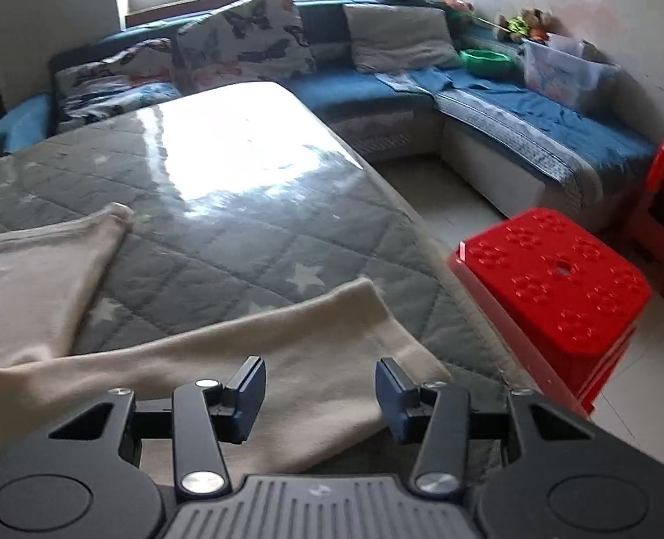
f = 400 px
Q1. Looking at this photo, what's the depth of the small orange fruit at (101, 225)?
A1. No small orange fruit visible

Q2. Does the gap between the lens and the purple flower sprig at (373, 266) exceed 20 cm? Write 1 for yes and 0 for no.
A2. No purple flower sprig in view

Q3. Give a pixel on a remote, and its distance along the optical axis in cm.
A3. Not in this picture

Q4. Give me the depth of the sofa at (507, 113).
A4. 126.1 cm

